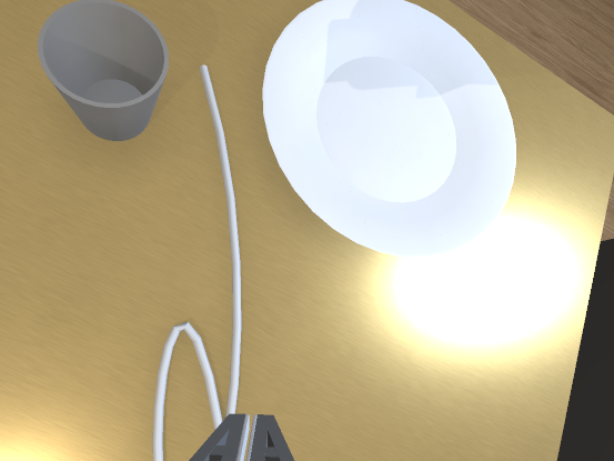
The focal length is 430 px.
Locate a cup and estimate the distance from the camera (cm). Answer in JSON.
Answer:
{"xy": [104, 64], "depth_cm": 33.0}

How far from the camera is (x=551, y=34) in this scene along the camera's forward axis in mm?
1652

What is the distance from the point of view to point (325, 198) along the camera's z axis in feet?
1.218

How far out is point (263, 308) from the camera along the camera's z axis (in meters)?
0.347

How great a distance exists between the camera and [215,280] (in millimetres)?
340

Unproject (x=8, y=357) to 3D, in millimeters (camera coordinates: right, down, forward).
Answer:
(-201, 85, 281)

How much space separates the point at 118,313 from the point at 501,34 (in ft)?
5.478

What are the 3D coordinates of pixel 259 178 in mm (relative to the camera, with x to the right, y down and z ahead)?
(-42, -45, 372)

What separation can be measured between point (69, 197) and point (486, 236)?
379 mm

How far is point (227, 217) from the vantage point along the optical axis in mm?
355

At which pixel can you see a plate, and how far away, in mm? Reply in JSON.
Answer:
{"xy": [389, 124], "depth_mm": 427}

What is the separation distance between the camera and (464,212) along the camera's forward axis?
0.419 metres

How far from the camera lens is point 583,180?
505 millimetres

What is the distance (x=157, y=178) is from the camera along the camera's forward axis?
1.124ft
